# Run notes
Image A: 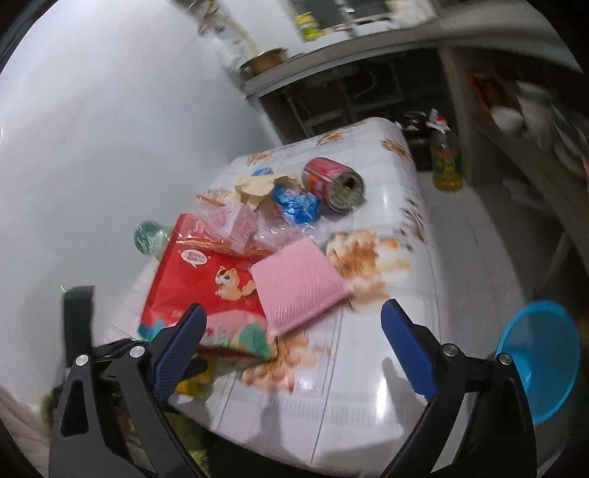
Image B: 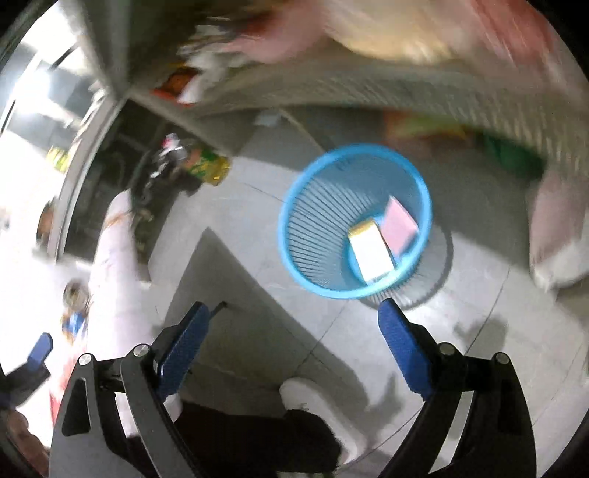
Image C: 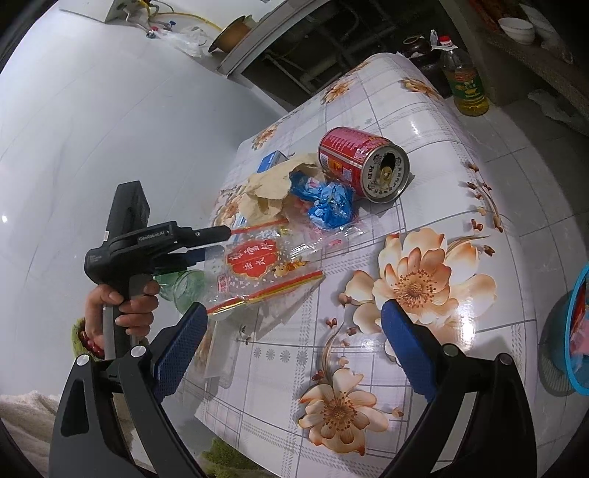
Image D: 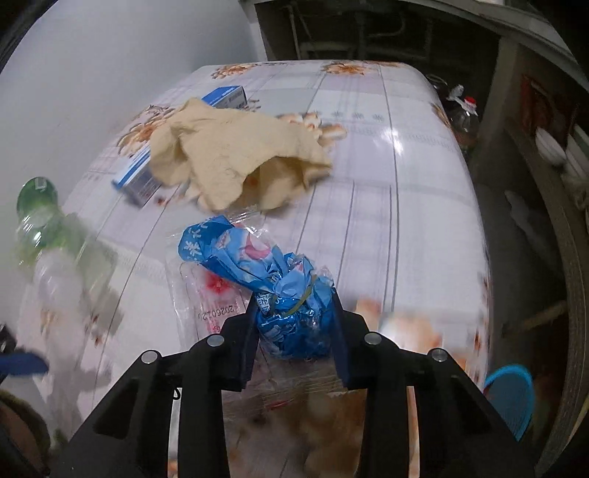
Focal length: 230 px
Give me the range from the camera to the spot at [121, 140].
0.296 meters
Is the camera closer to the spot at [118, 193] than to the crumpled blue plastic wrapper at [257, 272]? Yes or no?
No
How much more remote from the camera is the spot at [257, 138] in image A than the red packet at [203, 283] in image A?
0.846 meters
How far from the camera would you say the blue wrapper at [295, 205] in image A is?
0.316 meters
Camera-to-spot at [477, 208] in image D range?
0.149 meters
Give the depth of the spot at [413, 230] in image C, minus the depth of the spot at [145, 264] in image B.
-1.328 meters
